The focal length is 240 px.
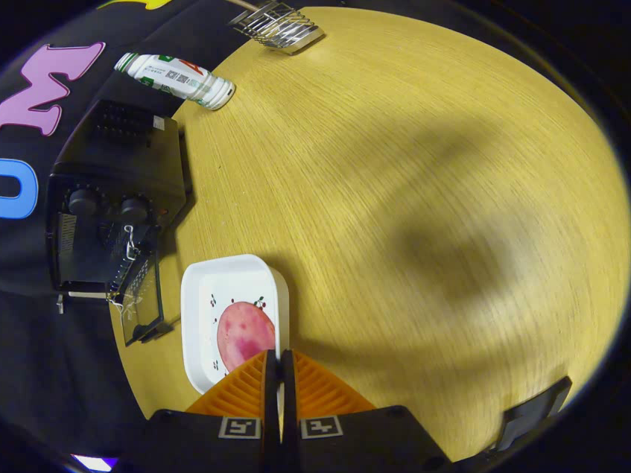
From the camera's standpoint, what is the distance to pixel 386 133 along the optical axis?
6.28 inches

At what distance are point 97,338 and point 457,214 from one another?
1.054m

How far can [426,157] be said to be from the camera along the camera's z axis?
143mm

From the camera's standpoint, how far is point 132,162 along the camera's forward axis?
0.698ft

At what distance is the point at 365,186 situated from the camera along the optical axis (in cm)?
16.6

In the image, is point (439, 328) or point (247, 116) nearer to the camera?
point (439, 328)

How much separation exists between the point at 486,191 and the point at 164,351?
0.473 m

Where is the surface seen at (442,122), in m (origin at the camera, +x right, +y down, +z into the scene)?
(0.091, -0.092, 0.136)

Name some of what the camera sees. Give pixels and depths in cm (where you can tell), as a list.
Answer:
- wire metal rack [276, 27]
- small black toaster oven [116, 200]: 19.9 cm
- pale yellow wood-grain table [395, 200]: 15.3 cm
- white plastic bottle [176, 79]

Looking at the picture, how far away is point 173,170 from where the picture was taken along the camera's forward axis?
264 millimetres

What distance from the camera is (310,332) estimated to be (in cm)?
17.5

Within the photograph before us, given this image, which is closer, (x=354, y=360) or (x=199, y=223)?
(x=354, y=360)

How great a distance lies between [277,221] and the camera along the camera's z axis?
0.673 ft

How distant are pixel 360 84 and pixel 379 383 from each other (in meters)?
0.274

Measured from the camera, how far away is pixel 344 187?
0.174m

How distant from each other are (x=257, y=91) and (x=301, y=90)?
0.267 feet

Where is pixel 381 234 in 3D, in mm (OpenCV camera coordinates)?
(44, -2, 157)

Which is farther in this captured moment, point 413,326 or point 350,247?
point 350,247
